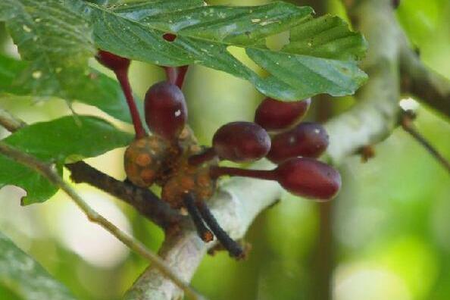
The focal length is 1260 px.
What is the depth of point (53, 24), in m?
0.273
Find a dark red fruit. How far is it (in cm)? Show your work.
Position in the image: (299, 142)
Opposite edges: (267, 154), (327, 134)
Span in the image = sqrt((327 - 267)^2 + (154 - 134)^2) = 63 px
Real span: about 1.8 cm
Distance from the camera = focal length * real span / span in the image = 1260 * 1.8 / 63 = 36.0 cm
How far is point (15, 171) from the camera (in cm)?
34.3
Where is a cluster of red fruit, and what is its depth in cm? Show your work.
Position in the image: (228, 144)
Opposite edges: (137, 132), (339, 176)
Span in the image = sqrt((339 - 137)^2 + (176 - 132)^2) = 207 px
Real span: about 5.8 cm
Distance from the camera = focal length * real span / span in the image = 1260 * 5.8 / 207 = 35.3 cm
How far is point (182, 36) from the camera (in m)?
0.309
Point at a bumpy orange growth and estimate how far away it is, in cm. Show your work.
Position in the image: (189, 180)
Opposite edges: (167, 201), (216, 160)
Span in the image = sqrt((216 - 167)^2 + (201 - 160)^2) = 64 px
Real span: about 1.8 cm
Distance from the camera = focal length * real span / span in the image = 1260 * 1.8 / 64 = 35.4 cm
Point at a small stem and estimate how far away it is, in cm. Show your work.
Position in the image: (130, 102)
Opposite edges: (120, 69), (142, 137)
Span in the image = sqrt((142 - 120)^2 + (137 - 69)^2) = 71 px
Real span: about 2.0 cm
Distance from the camera = focal length * real span / span in the image = 1260 * 2.0 / 71 = 35.5 cm
